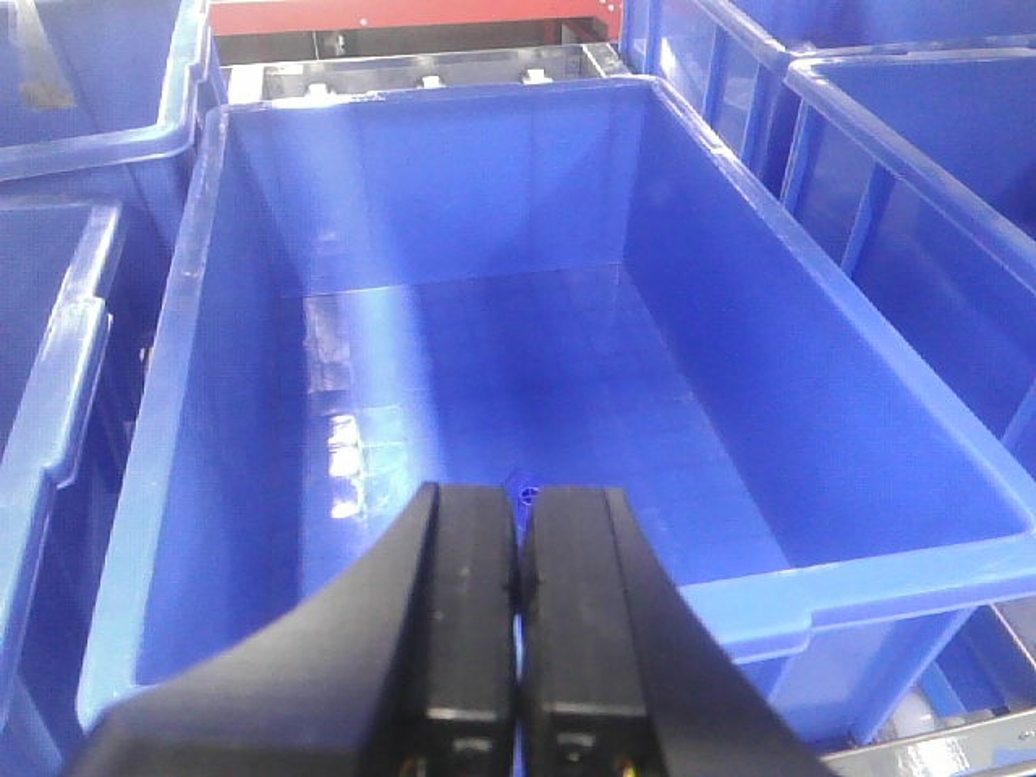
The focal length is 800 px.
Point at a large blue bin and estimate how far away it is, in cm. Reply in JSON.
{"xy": [476, 284], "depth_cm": 70.5}
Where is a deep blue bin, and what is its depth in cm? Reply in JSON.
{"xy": [135, 60], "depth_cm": 75.4}
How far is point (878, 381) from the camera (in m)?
0.380
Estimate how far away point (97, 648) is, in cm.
26.1
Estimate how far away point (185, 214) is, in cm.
48.3
